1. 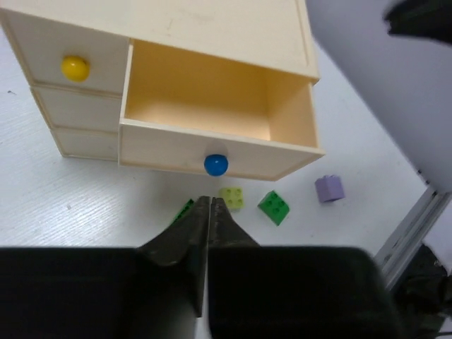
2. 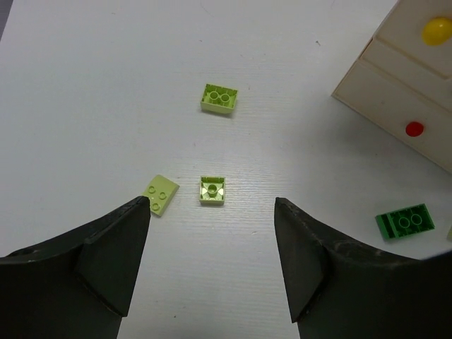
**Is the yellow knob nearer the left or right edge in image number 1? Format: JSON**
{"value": "left"}

